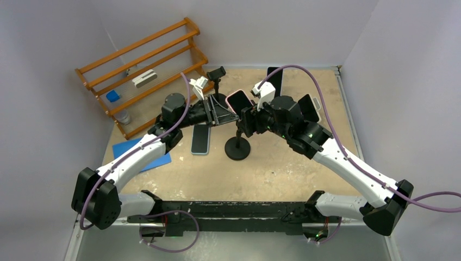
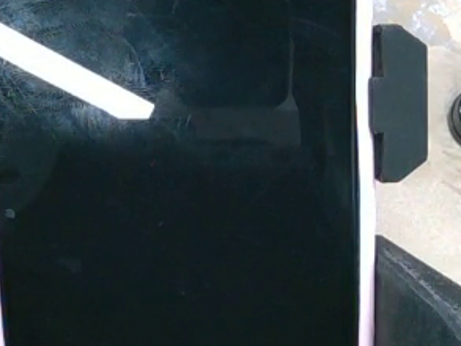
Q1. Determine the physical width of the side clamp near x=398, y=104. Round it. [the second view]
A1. 0.01 metres

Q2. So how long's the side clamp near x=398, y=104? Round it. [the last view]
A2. 0.03 metres

